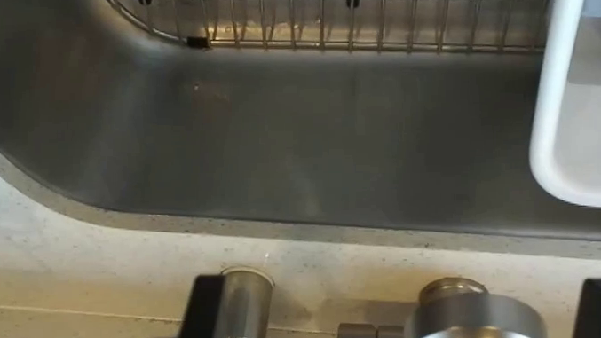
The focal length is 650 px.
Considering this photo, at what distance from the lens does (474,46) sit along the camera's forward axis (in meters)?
0.613

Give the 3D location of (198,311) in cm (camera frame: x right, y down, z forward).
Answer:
(-2.1, 3.0, 13.4)

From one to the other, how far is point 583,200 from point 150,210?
0.320 metres

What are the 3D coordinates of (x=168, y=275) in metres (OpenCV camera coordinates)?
(-0.111, 0.089, 0.536)

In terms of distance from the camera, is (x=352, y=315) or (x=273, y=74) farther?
(x=273, y=74)

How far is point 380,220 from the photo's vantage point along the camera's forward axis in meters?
0.493

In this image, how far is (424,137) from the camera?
1.809 feet

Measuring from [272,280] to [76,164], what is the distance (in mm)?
184

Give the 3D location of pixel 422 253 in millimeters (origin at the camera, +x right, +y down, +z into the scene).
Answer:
(89, 62, 479)

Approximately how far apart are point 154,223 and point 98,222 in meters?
0.043

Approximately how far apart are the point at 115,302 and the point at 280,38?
0.955ft

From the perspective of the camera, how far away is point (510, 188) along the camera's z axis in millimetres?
509

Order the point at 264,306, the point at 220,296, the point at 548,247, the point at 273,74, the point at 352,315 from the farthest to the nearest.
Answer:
the point at 273,74, the point at 352,315, the point at 264,306, the point at 548,247, the point at 220,296

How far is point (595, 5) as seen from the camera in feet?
1.655

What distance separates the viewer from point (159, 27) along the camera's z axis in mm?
635

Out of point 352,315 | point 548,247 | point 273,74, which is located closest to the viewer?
point 548,247

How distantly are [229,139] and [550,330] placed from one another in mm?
310

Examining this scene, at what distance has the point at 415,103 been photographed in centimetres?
58.1

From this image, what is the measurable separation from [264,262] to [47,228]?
17.5cm

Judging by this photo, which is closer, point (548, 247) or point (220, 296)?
point (220, 296)

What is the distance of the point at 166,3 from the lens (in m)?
0.621

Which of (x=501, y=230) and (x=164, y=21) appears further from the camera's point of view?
(x=164, y=21)

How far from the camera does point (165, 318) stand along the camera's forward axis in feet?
1.917
